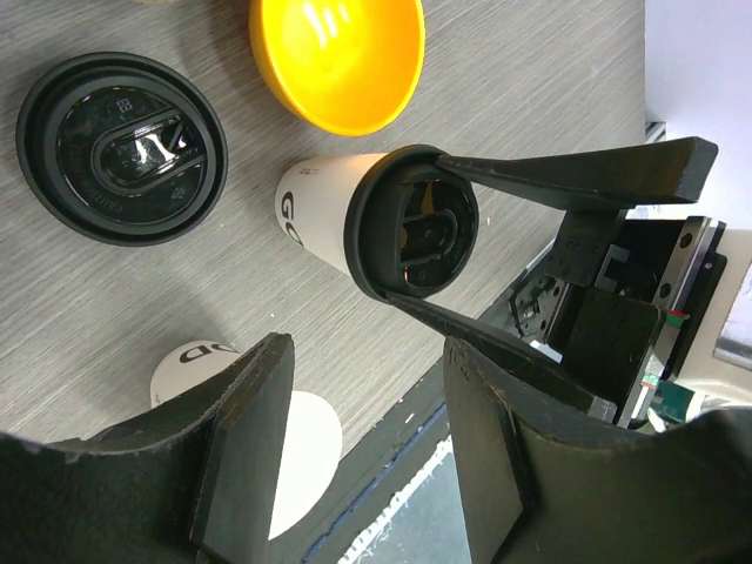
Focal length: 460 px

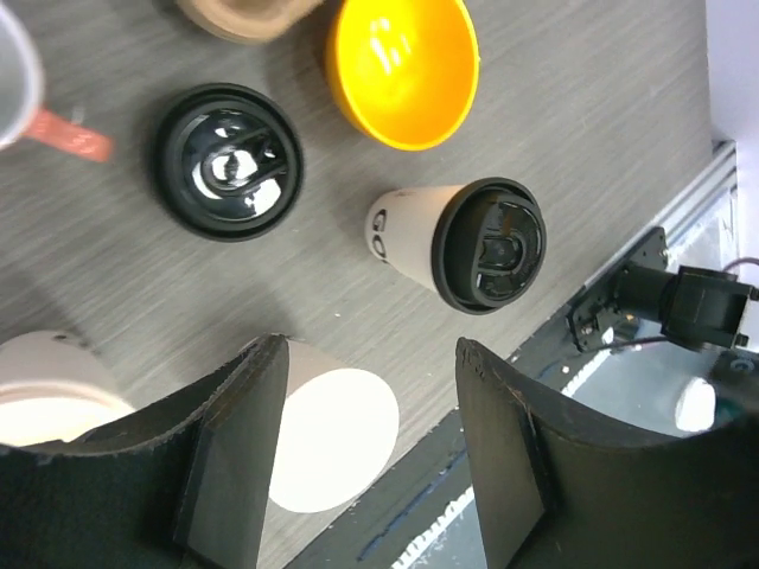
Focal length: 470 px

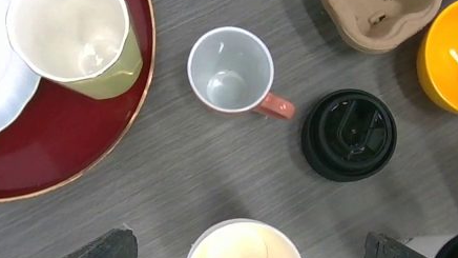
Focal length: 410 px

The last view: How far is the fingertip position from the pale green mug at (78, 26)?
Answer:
0.296m away.
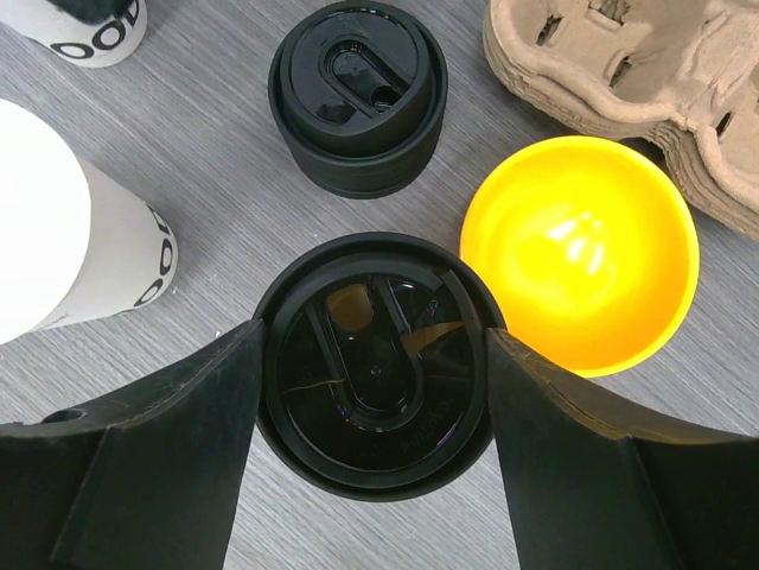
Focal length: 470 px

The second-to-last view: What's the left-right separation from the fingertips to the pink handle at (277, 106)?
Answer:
I'd say 0.022m right.
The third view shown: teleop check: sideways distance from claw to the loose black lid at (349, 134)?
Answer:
Roughly 0.091m right.
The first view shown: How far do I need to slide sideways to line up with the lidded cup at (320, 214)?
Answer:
Roughly 0.028m left.
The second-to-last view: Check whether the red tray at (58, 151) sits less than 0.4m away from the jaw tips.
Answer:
Yes
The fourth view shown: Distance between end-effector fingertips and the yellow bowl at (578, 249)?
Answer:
It's 0.146m.
